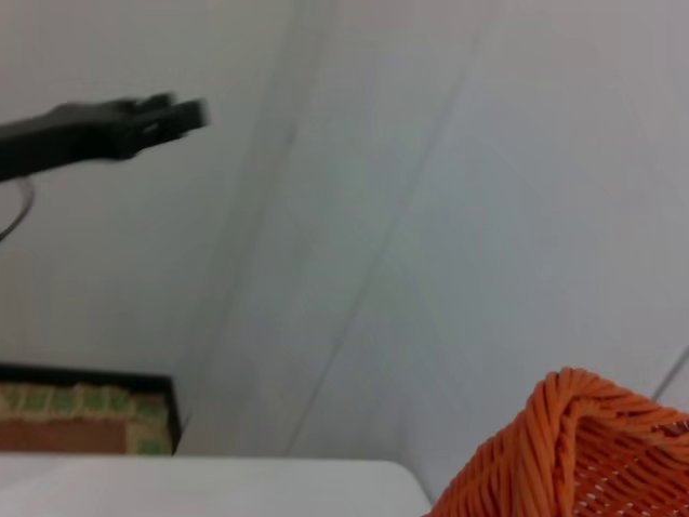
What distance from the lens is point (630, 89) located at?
565mm

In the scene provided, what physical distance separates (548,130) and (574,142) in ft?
0.12

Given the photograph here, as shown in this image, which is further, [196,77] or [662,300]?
[196,77]

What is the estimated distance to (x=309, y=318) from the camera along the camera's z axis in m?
1.03

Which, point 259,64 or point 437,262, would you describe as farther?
point 259,64

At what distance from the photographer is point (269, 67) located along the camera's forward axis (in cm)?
117.8

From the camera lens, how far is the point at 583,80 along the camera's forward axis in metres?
0.61

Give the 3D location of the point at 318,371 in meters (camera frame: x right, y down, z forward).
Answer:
(-0.039, 0.171, 0.988)

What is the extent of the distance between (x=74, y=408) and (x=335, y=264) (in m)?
0.86

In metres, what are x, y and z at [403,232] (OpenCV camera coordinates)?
(0.077, -0.034, 0.842)

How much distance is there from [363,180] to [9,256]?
733 millimetres

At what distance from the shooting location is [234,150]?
47.28 inches

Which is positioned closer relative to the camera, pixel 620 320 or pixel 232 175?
pixel 620 320

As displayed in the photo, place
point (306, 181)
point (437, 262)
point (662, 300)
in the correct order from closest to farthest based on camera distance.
1. point (662, 300)
2. point (437, 262)
3. point (306, 181)

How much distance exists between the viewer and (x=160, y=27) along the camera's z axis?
111.0cm

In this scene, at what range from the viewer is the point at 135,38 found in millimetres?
1110

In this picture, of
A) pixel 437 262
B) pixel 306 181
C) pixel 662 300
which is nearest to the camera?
pixel 662 300

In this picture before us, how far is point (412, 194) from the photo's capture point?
83.4cm

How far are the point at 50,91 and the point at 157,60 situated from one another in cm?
19.0

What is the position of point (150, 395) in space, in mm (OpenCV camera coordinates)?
(-460, 326, 1572)

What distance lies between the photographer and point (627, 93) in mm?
567

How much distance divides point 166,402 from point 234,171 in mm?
653

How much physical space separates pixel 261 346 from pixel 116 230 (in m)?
0.36
